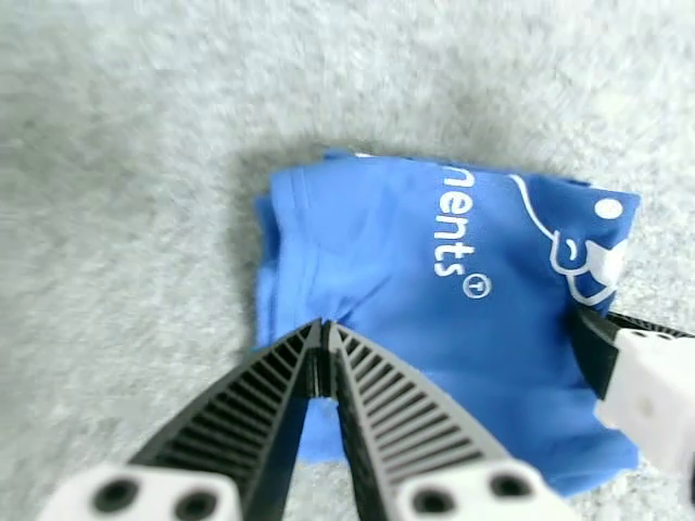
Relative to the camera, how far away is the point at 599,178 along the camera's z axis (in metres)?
0.235

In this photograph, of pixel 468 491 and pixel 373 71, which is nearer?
pixel 468 491

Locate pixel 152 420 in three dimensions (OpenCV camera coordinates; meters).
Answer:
(-0.084, 0.075, 0.225)

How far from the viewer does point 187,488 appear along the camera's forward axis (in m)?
0.071

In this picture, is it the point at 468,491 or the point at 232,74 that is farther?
the point at 232,74

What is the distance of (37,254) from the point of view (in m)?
0.218

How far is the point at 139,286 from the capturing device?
0.738 ft

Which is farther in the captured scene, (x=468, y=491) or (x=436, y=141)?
(x=436, y=141)

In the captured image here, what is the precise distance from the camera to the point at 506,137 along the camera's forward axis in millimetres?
232

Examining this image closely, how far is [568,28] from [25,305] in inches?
10.92

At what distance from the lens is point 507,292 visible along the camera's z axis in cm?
20.5

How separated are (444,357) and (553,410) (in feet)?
0.150

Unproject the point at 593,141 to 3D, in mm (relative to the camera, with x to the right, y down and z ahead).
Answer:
(120, -54, 234)

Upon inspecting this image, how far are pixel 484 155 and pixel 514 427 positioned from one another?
120mm

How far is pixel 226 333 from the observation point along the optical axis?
0.228 m

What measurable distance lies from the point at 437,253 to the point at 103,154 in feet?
0.496

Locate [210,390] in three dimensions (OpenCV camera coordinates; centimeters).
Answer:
(-2.6, 2.7, 9.8)

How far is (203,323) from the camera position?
8.94 inches

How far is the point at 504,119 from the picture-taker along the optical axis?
0.231 m

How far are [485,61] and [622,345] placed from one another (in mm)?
138

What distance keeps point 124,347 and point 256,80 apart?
0.442 feet
